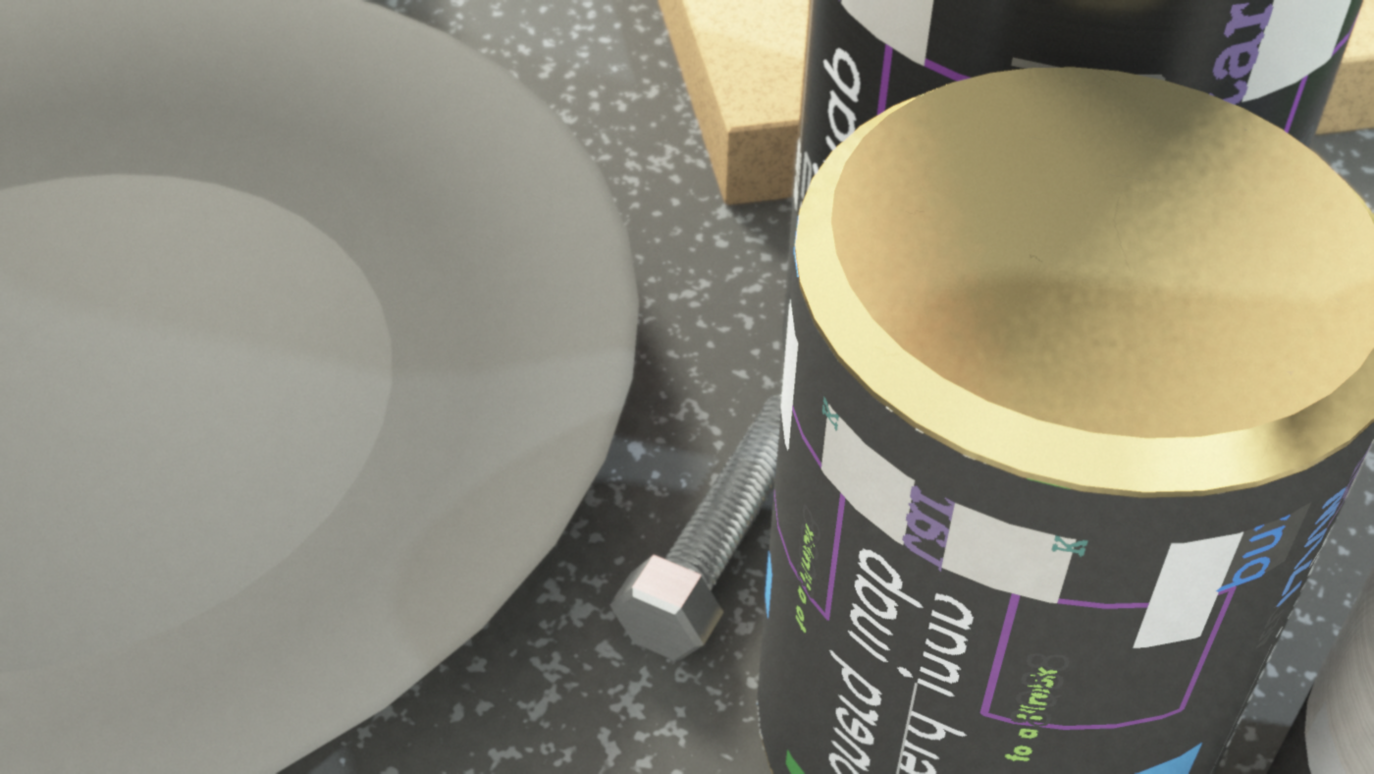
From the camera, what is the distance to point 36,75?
14.79 inches

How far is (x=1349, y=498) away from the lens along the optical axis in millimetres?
316

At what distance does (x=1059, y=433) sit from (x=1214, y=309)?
1.09 inches

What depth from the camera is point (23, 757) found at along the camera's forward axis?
0.849 feet

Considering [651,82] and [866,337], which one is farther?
[651,82]

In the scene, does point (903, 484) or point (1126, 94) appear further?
point (1126, 94)

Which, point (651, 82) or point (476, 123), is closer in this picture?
point (476, 123)

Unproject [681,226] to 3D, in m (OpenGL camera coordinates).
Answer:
(-0.001, 0.035, -0.366)

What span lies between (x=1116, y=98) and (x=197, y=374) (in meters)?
0.190

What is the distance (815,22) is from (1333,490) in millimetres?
123

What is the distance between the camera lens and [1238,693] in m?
0.223

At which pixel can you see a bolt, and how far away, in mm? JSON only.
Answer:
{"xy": [683, 582], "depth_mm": 280}

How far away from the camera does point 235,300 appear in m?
0.342

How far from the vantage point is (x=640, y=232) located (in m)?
0.364

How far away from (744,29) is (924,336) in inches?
8.10

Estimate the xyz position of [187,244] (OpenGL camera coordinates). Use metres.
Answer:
(-0.106, 0.030, -0.353)

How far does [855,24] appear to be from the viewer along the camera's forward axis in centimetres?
25.9

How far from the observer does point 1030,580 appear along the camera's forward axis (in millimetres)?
192
